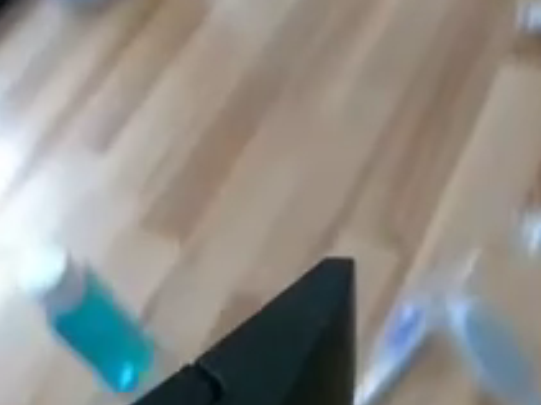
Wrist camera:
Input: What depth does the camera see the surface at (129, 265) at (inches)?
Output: 19.3 in or so.
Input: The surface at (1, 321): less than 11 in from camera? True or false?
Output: false
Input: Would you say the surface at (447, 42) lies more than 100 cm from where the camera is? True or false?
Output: false
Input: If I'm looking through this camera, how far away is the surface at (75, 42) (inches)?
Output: Its depth is about 25.1 in.
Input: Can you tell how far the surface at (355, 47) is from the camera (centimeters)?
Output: Around 54.3 cm.
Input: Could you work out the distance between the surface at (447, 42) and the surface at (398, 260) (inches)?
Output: Somewhere around 6.5 in.
